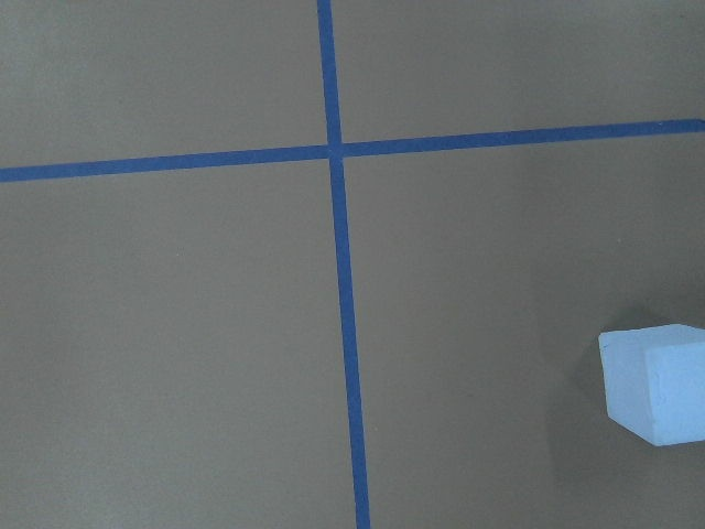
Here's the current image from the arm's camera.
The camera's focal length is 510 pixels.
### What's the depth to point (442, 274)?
38 cm

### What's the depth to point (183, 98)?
37 cm

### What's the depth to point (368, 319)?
38 cm

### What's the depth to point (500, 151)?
37 cm

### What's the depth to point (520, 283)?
38 cm

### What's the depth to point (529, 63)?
37 cm

